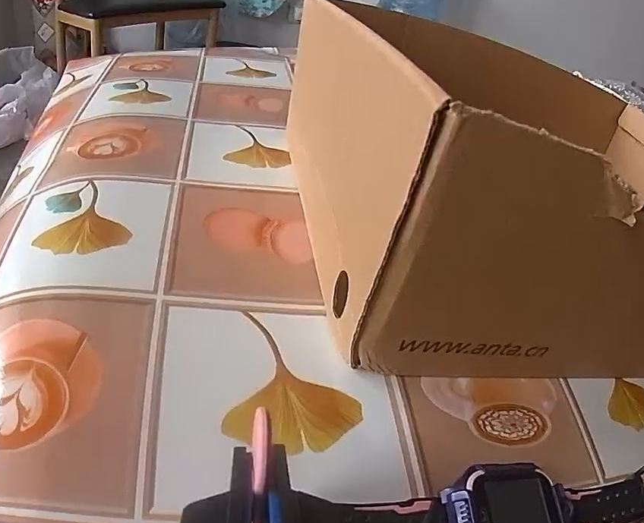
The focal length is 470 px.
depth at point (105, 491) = 11.7 centimeters.
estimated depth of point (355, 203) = 17.4 centimeters.
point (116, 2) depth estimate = 100.5 centimeters.
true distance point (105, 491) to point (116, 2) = 125.3 centimeters.
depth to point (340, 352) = 18.3 centimeters.
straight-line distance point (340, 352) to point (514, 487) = 8.5 centimeters.
